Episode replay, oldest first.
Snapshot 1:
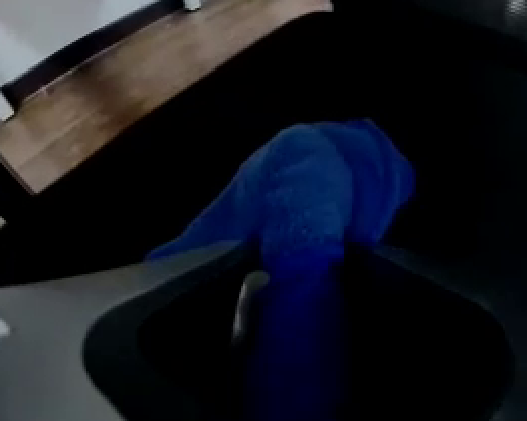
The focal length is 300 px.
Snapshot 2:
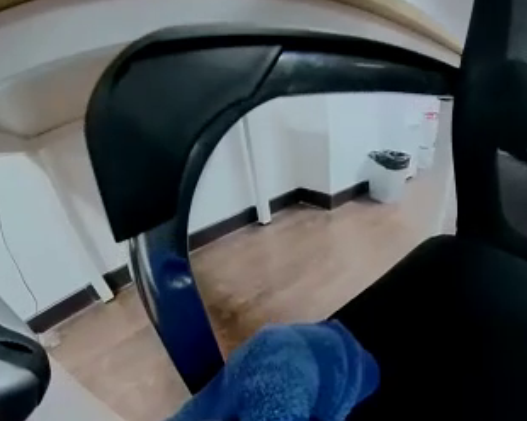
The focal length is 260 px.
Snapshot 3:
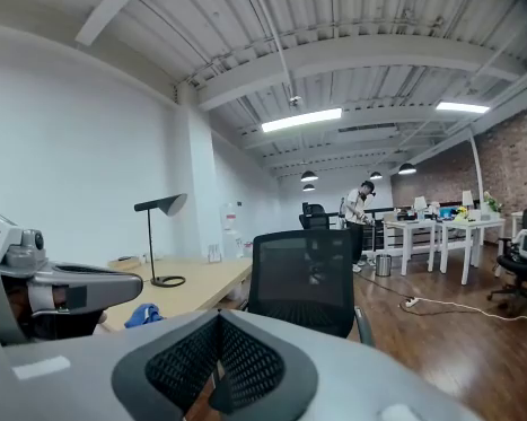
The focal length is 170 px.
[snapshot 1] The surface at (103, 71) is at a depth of 106.1 cm.
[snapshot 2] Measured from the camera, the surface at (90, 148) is 9.3 cm away.
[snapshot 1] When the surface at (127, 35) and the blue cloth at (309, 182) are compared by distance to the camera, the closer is the blue cloth at (309, 182).
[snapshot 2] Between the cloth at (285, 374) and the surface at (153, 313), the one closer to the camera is the cloth at (285, 374).
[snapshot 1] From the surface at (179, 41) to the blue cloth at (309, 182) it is 125.2 cm.
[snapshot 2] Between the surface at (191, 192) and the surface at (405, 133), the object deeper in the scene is the surface at (405, 133).
